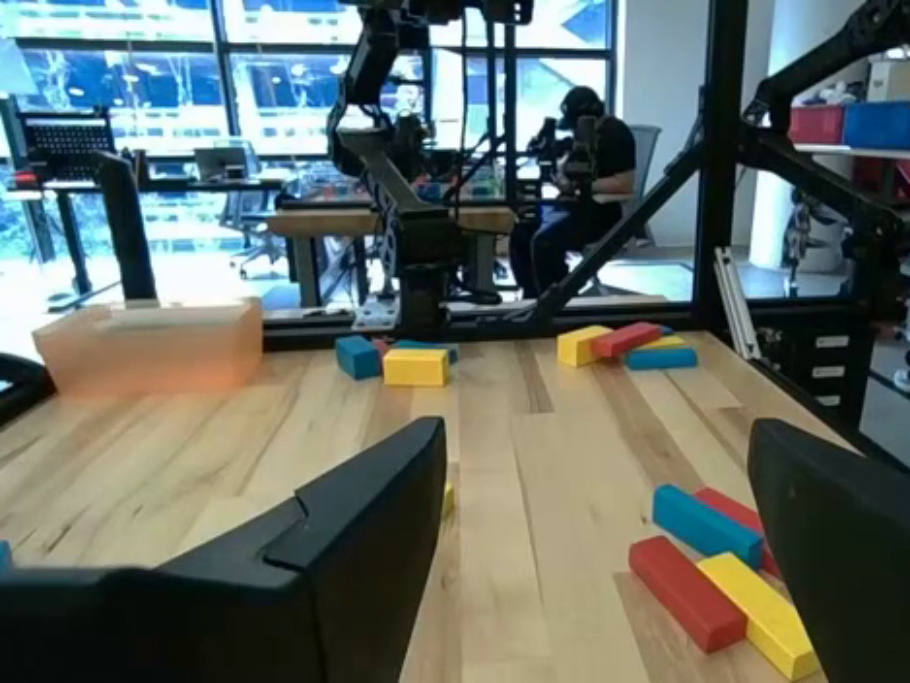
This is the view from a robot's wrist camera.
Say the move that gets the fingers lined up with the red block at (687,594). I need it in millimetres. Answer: I'd say 63 millimeters right and 179 millimeters down.
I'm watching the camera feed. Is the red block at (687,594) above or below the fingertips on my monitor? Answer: In the photo, the red block at (687,594) is below the fingertips.
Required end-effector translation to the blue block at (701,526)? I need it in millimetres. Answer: About 83 millimeters right, 179 millimeters down and 220 millimeters forward.
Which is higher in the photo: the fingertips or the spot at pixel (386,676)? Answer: The fingertips are higher in the photo.
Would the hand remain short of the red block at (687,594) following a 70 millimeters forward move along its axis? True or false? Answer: true
